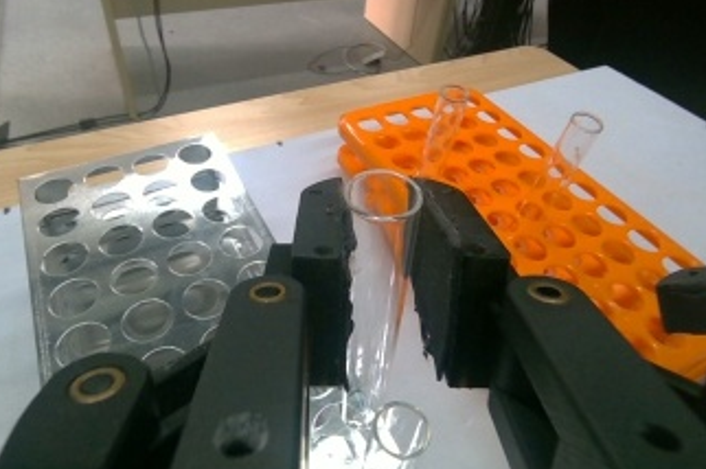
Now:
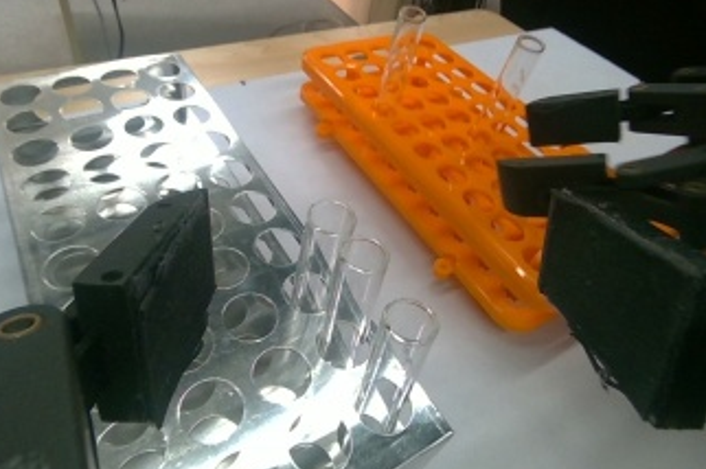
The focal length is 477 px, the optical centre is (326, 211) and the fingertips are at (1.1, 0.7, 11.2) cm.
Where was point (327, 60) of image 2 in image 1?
[365, 124]
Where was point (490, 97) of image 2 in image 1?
[543, 163]
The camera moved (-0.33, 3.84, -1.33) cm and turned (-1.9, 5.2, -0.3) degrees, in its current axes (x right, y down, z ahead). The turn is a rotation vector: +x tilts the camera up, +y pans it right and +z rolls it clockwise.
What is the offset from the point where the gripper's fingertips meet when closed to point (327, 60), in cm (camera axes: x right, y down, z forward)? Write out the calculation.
In image 1: (365, 124)
Lens distortion: small
Without the rotation = (365, 124) rotated by (1.9, -5.2, 0.3) degrees = (322, 108)
Parallax in y = 108 − 60 = 48 px
Pixels from centre = 108 − 211 = -103 px
Depth = (focal length × move down − pixels from centre × move ahead) ÷ parallax = (477 × 3.84 − (-103) × (-1.33)) ÷ 48 = (1831.68 − 136.99) ÷ 48 = 1694.69 ÷ 48 = 35.3 cm
Right of the camera = (x − centre x) × depth ÷ focal length = (327 − 326) × 35.3 ÷ 477 = 0.1 cm
Down from the camera = (y − centre y) × depth ÷ focal length = (60 − 211) × 35.3 ÷ 477 = -11.2 cm
Offset = (right, down, depth) − fingertips = (0.1, -11.2, 35.3) − (1.1, 0.7, 11.2) = (-1.0, -11.9, 24.1) cm
Between the fingers? no
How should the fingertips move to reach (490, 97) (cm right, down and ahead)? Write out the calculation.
In image 1: (543, 163)
Lens distortion: small
Without the rotation = (543, 163) rotated by (1.9, -5.2, 0.3) degrees = (494, 150)
Parallax in y = 150 − 97 = 53 px
Pixels from centre = 150 − 211 = -61 px
Depth = (focal length × move down − pixels from centre × move ahead) ÷ parallax = (477 × 3.84 − (-61) × (-1.33)) ÷ 53 = (1831.68 − 81.13) ÷ 53 = 1750.55 ÷ 53 = 33.0 cm
Right of the camera = (x − centre x) × depth ÷ focal length = (490 − 326) × 33.0 ÷ 477 = 11.3 cm
Down from the camera = (y − centre y) × depth ÷ focal length = (97 − 211) × 33.0 ÷ 477 = -7.9 cm
Offset = (right, down, depth) − fingertips = (11.3, -7.9, 33.0) − (1.1, 0.7, 11.2) = (10.2, -8.6, 21.8) cm
Between the fingers? no
